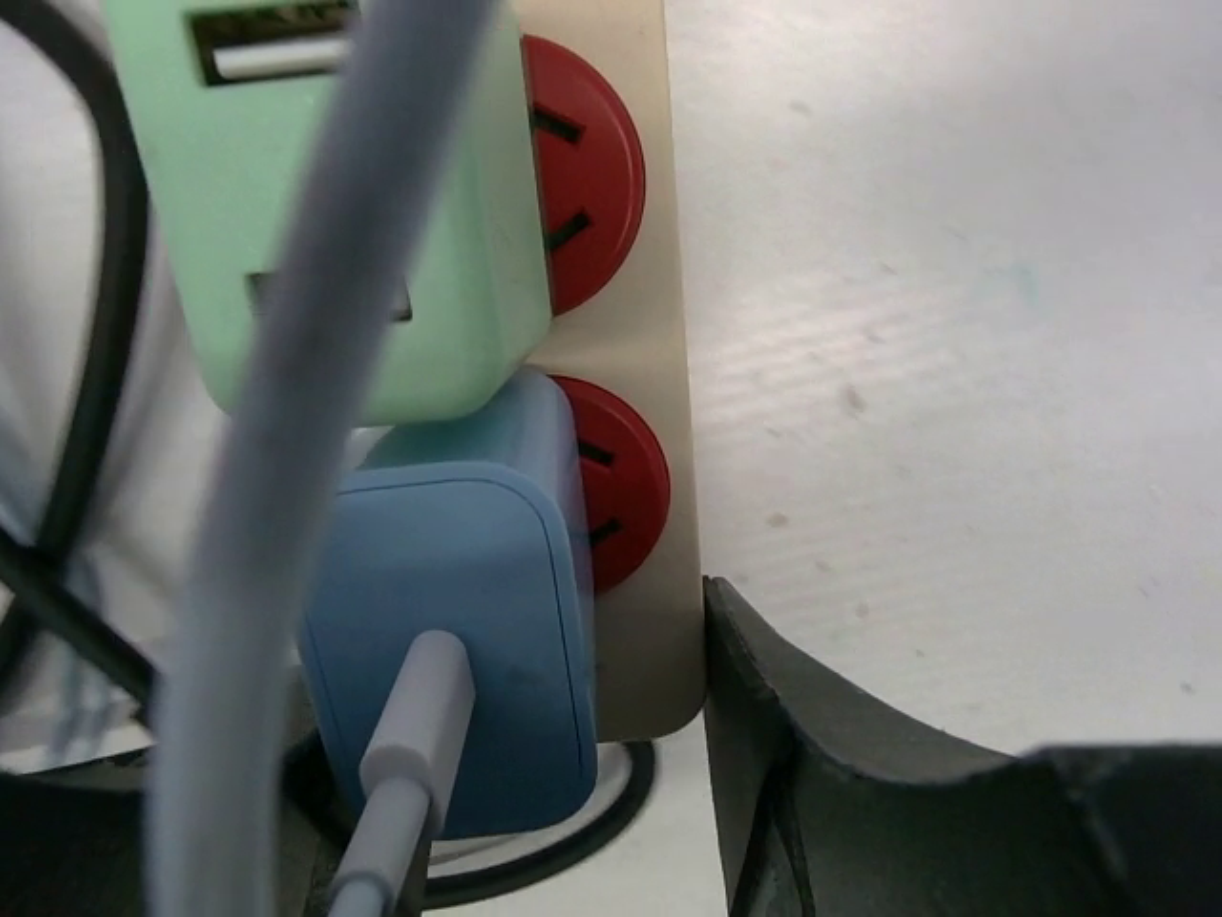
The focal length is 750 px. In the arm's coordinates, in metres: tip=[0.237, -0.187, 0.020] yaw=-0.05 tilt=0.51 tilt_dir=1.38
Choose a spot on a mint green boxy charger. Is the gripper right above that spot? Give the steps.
Mint green boxy charger: at (226, 81)
Going straight down, the gripper lands at: (582, 587)
Offset right in the image ≈ -0.035 m
Offset up in the image ≈ 0.083 m
Image right, in the arm's axes = (cos(yaw), sin(yaw)) = (cos(-0.05), sin(-0.05)) = (0.999, -0.050)
Image up, in the arm's axes = (-sin(yaw), cos(yaw)) = (0.050, 0.999)
Move = offset right * image right + offset up * image up = -0.035 * (0.999, -0.050) + 0.083 * (0.050, 0.999) = (-0.031, 0.085) m
Goal = tip + move = (0.237, -0.187) + (-0.031, 0.085) = (0.206, -0.102) m
Distance to move = sqrt((-0.031)^2 + 0.085^2) = 0.090 m
Lined up (within 0.02 m)? 0.090 >= 0.02, so no
